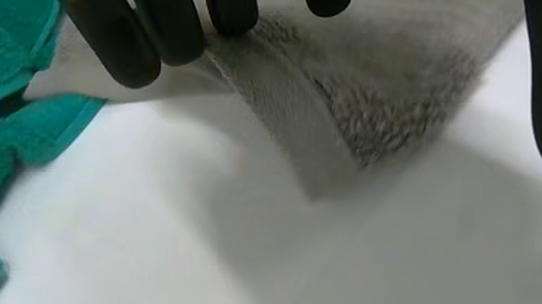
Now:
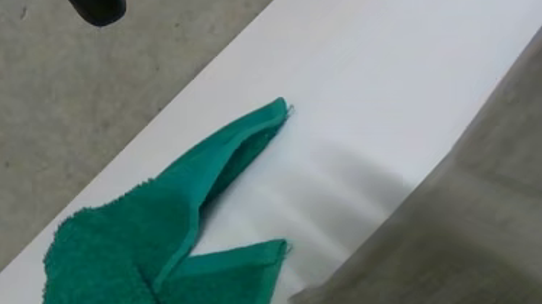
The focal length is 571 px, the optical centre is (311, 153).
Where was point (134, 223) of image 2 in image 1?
[4, 5]
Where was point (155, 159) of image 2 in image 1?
out of view
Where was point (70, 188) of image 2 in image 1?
out of view
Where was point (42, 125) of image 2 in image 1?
out of view
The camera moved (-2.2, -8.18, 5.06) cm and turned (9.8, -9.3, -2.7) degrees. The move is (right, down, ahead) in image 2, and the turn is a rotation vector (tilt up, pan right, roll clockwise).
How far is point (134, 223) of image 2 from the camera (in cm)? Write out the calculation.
Match in image 1: (4, 5)
Lens distortion: small
With the camera's turn undone = (4, 5) rotated by (-9.8, 9.3, 2.7) degrees = (126, 101)
Disparity in y = 101 - 223 = -122 px
Pixels from centre = 101 - 153 = -52 px
Depth = (focal length * move down - pixels from centre * move ahead) / disparity = (571 * (-8.18) - (-52) * 5.06) / (-122) = (-4670.78 - (-263.12)) / (-122) = -4407.66 / (-122) = 36.1 cm
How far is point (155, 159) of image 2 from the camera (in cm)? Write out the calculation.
Match in image 1: out of view, so can't triangulate
Estimated depth: about 49.6 cm
